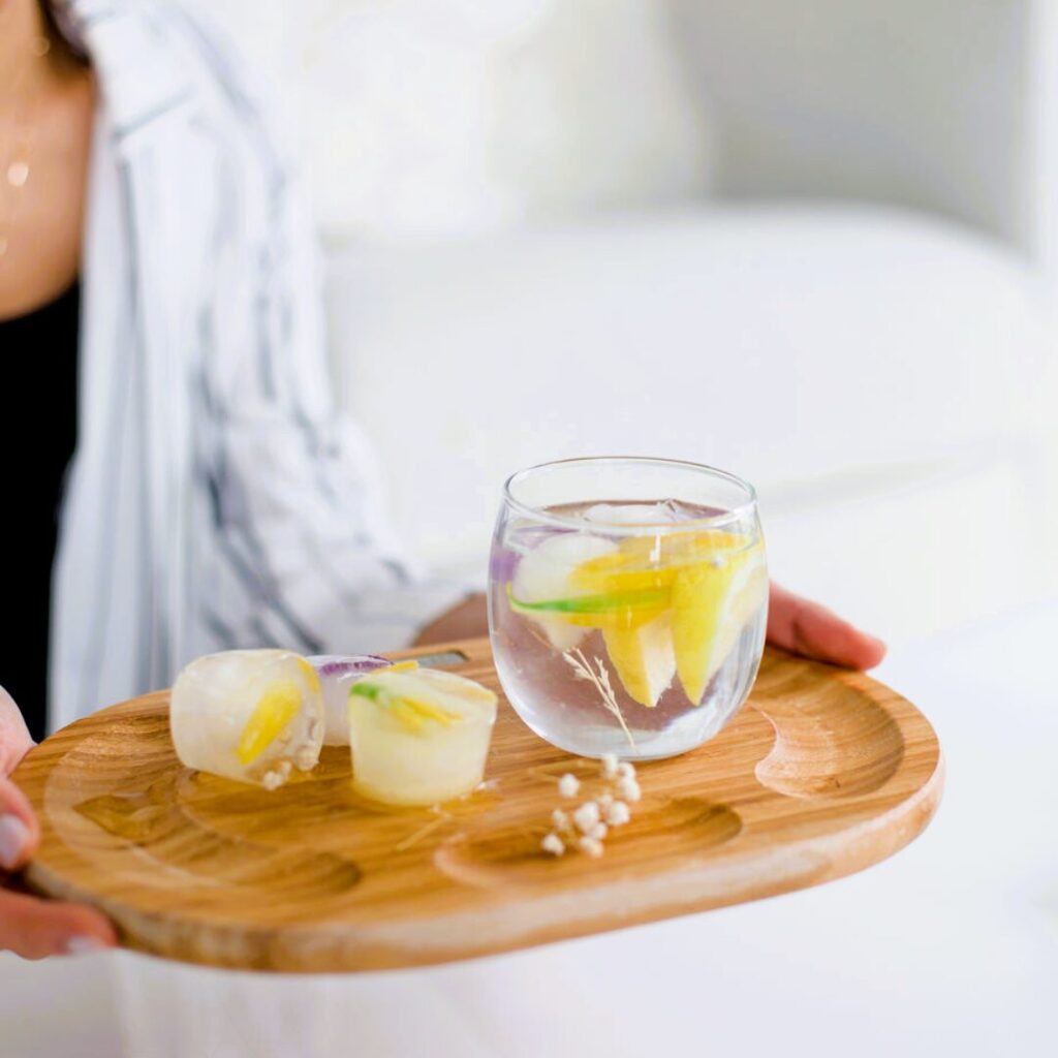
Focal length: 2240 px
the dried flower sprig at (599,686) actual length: 37 mm
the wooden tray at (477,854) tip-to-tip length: 285 mm
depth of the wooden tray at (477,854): 687 mm
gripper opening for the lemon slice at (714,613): 25 mm
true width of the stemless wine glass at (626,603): 89 mm
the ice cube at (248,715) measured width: 43 mm
